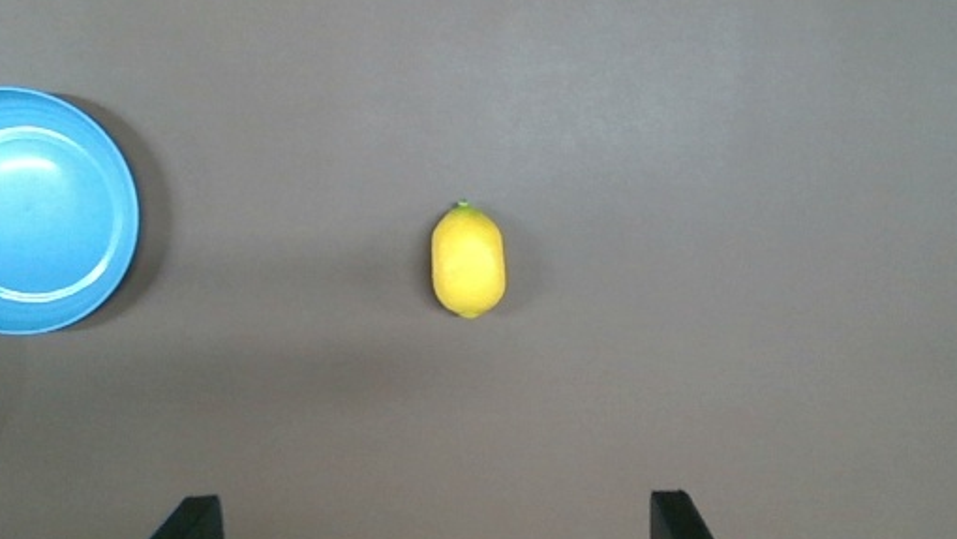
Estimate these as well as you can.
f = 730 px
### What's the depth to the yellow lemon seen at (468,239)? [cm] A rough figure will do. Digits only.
55

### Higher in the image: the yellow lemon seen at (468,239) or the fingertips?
the yellow lemon seen at (468,239)

